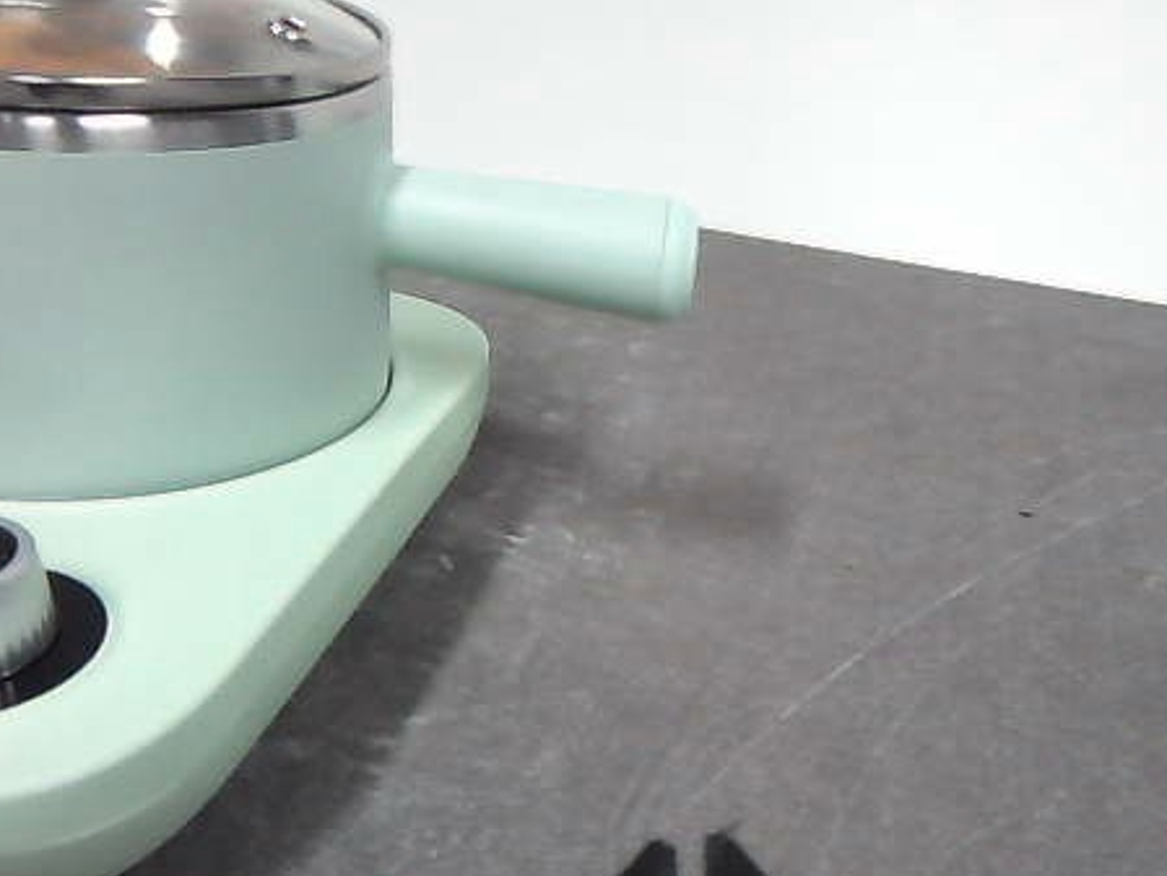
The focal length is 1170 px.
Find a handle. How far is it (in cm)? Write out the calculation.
Location: (588, 248)
Edges: (385, 222), (695, 262)
Size in the image = √((695 - 385)² + (262 - 222)²) = 313 px
True size ≈ 8.0 cm
Distance = focal length · true size / size in the image = 1170 · 8.0 / 313 = 29.9 cm
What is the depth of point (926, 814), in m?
0.31
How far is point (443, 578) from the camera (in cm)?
36.9
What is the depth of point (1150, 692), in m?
0.36
